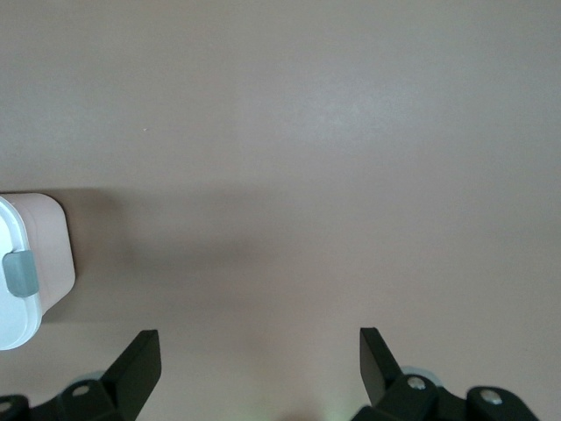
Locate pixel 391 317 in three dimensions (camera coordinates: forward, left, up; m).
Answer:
(0.642, -0.206, -0.201)

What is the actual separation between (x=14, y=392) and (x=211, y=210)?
57.0 cm

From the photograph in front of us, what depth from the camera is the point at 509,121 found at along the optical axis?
0.565 meters

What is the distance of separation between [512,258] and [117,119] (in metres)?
0.744

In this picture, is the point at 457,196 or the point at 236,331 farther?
the point at 236,331

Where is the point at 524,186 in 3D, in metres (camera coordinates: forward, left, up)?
(0.586, -0.422, 0.045)

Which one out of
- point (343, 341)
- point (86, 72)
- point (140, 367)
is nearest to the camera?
point (140, 367)

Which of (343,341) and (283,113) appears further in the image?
(343,341)

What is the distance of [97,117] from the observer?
1.895 ft

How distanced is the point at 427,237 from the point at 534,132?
0.248 metres

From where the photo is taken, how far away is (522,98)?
55.7 centimetres

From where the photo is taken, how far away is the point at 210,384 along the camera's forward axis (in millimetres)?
679

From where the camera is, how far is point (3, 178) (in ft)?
1.970

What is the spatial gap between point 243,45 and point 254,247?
344mm

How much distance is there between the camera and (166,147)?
1.921ft

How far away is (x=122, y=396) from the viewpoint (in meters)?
0.117

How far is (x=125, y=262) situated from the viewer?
0.630 metres

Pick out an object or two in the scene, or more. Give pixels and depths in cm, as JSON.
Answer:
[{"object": "box", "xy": [35, 254], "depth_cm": 49.9}]
